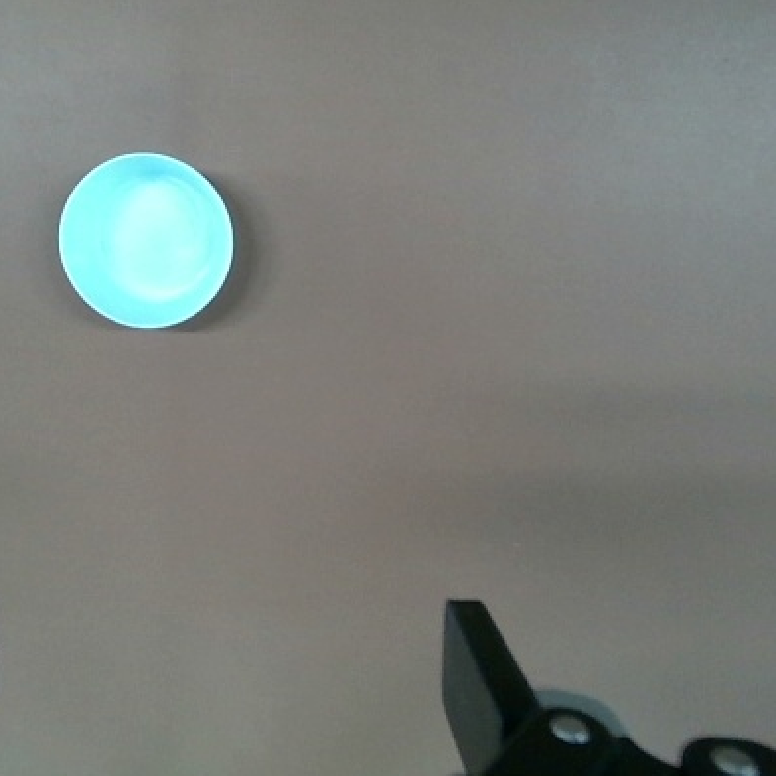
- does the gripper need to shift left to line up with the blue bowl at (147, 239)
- yes
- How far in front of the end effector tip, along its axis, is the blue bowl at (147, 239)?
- 0.413 meters
